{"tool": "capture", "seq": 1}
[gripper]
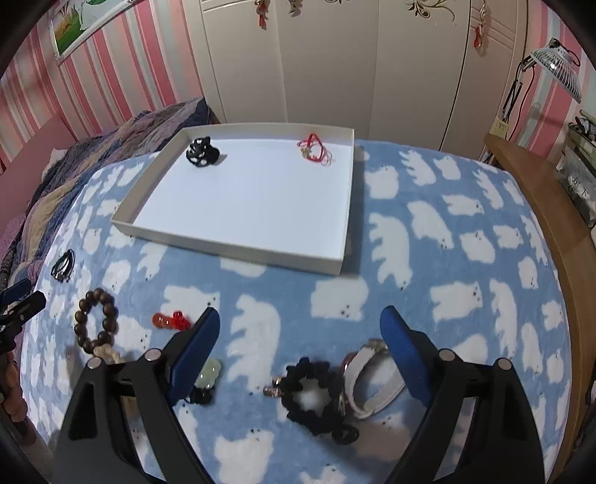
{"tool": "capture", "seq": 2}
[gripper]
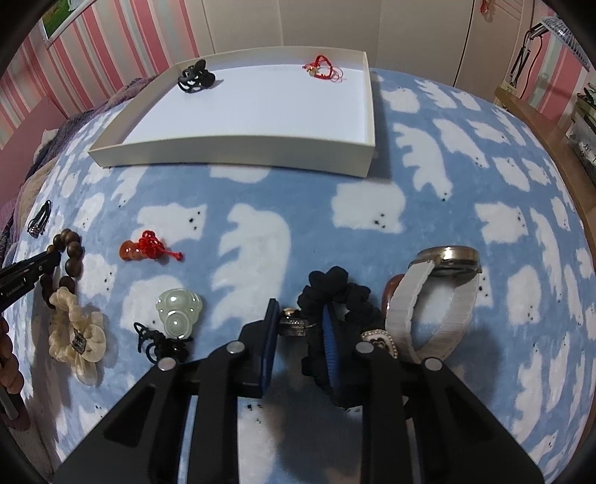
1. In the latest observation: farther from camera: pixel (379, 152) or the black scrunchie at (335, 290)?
pixel (379, 152)
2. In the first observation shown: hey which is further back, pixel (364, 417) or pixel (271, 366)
pixel (271, 366)
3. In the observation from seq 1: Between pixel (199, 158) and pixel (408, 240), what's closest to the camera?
pixel (408, 240)
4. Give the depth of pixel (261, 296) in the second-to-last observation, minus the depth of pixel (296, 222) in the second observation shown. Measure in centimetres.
7
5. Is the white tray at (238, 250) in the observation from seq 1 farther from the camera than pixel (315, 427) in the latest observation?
Yes.
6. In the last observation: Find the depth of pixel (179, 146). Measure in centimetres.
17
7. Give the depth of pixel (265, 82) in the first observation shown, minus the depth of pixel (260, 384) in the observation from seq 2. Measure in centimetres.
78
